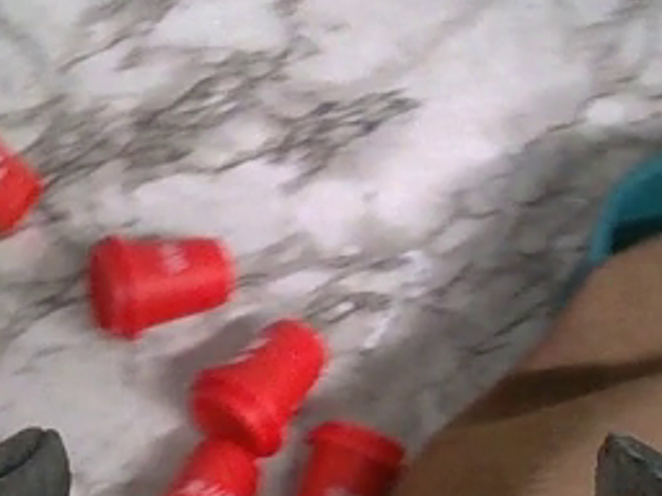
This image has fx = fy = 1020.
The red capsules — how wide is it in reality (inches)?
1.1
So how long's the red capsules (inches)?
1.8
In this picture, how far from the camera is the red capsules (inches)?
12.7
